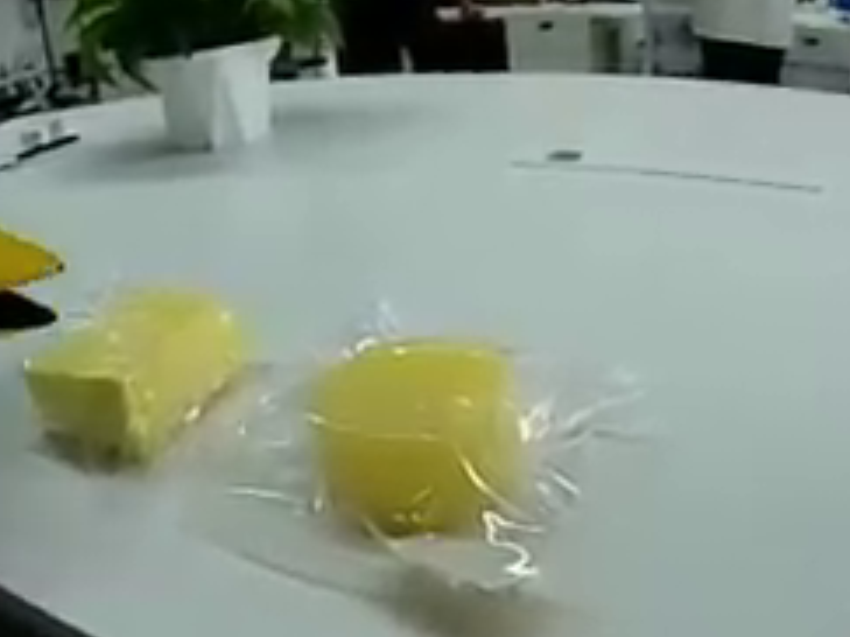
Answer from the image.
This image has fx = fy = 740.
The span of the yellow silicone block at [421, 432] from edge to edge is 7.3 centimeters.
